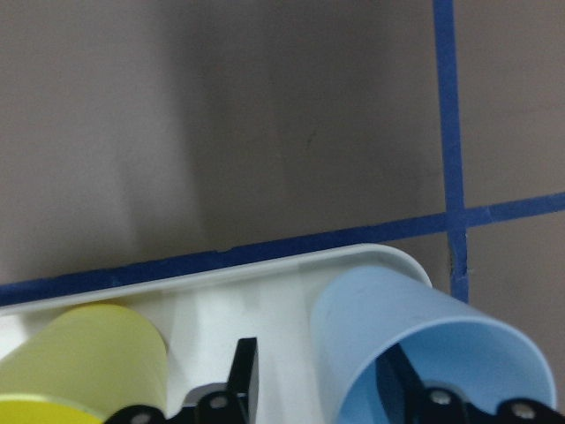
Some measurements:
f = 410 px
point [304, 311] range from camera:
21.3 centimeters.
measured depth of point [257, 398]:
14.2 centimeters.
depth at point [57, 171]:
18.4 centimeters.
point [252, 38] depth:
18.4 centimeters.
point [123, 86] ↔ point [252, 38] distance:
6.1 centimeters.
